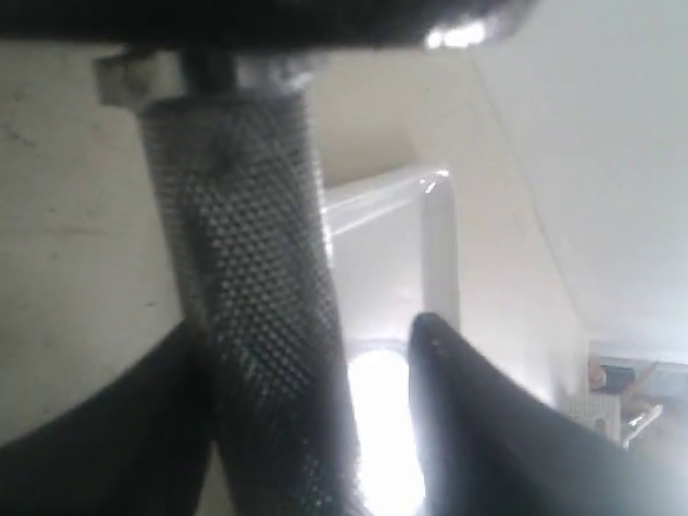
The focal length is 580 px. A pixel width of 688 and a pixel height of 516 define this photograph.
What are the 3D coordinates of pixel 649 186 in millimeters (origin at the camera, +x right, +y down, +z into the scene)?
(288, -68, 555)

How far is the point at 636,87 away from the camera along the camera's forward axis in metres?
0.426

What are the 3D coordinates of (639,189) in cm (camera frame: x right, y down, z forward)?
(28.2, -6.6, 56.2)

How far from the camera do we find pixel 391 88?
280 mm

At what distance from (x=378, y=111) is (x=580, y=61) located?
22.1 centimetres

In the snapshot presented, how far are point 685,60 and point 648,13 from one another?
5.6 centimetres

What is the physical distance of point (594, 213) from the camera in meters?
0.619

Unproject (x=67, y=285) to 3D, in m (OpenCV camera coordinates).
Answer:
(-0.056, 0.006, 0.117)

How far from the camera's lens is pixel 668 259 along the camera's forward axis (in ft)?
2.272

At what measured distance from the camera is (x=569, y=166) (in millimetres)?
543

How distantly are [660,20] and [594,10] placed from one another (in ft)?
0.132

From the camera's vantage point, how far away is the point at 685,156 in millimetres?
499

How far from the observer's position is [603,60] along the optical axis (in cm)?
40.3

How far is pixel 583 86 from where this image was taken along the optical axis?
43.5 centimetres

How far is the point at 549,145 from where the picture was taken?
0.514 metres
